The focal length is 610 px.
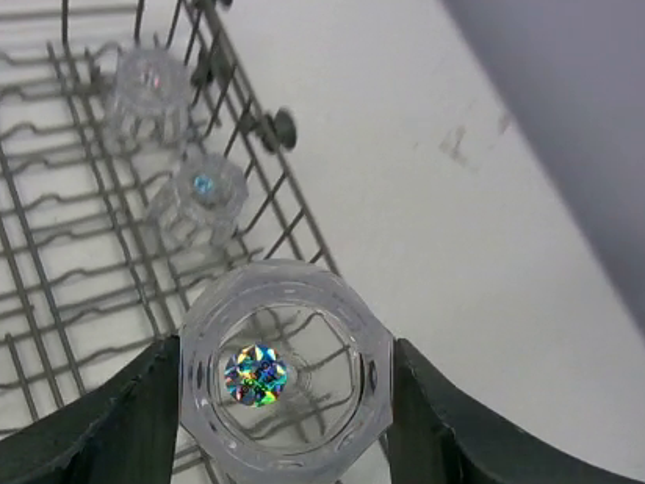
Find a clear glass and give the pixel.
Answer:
(282, 373)

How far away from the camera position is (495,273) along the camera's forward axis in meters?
0.558

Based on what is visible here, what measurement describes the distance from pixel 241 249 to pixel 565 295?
12.53 inches

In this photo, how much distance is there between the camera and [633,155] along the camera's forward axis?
615 mm

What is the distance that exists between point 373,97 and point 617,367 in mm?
343

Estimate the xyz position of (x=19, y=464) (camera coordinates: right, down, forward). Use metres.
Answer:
(-0.037, 0.027, 0.071)

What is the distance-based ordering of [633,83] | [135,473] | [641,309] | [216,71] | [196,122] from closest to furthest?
1. [135,473]
2. [216,71]
3. [196,122]
4. [633,83]
5. [641,309]

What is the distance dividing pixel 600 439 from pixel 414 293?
21.1cm

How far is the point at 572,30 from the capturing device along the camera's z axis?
63.3 centimetres

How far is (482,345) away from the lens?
0.519 m

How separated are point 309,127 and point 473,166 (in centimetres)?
17.2

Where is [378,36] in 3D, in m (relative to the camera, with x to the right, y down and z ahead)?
(0.056, -0.206, 0.629)

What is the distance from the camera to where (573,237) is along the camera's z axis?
619mm

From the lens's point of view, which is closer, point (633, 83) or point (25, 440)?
point (25, 440)

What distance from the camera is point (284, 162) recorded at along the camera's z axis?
0.402 m

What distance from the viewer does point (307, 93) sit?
56.2cm

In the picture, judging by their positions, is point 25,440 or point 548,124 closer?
point 25,440

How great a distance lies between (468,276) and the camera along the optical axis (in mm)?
545
